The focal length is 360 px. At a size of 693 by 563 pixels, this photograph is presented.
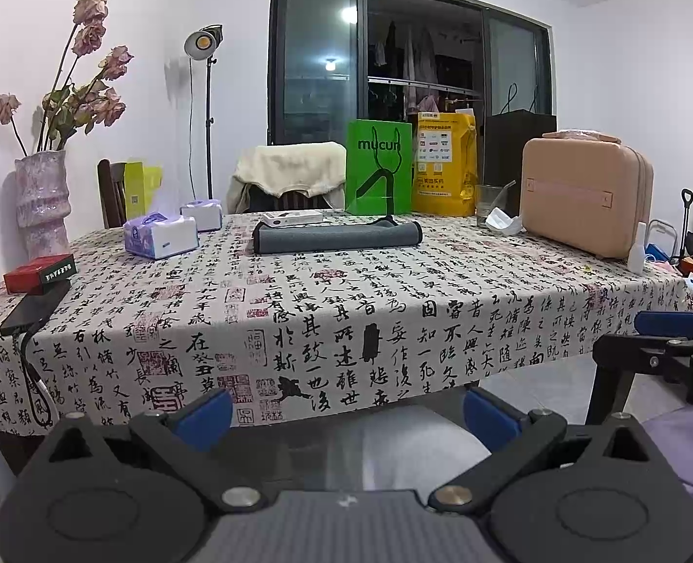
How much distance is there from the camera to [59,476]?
48mm

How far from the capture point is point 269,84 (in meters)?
2.119

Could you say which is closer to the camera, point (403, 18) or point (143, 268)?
point (143, 268)

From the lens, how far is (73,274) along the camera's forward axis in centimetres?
51.1

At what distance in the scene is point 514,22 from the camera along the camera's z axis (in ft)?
7.515

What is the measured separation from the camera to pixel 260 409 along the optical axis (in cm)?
37.1

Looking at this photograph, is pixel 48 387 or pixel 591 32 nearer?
pixel 48 387

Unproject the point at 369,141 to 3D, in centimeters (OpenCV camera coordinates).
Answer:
(6.1, -38.2, 94.1)

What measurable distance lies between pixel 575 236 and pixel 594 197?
0.324ft

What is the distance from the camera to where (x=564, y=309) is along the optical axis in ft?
1.445

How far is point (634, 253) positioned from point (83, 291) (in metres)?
0.925

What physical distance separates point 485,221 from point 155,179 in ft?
2.608

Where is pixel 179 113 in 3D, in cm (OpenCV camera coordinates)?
(-96.4, -98.9, 179.6)

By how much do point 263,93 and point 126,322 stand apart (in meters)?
2.163

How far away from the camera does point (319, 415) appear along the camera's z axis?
0.382m

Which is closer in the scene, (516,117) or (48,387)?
(48,387)

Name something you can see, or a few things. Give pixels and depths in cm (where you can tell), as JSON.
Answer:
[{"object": "vase", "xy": [42, 201]}, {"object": "pink case", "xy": [587, 201], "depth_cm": 59.9}, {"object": "grey towel", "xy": [337, 238], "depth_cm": 60.5}, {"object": "red box", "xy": [40, 279], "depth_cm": 41.6}, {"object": "table", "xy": [302, 318], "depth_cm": 35.8}]

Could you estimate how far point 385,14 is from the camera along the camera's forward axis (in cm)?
297.1
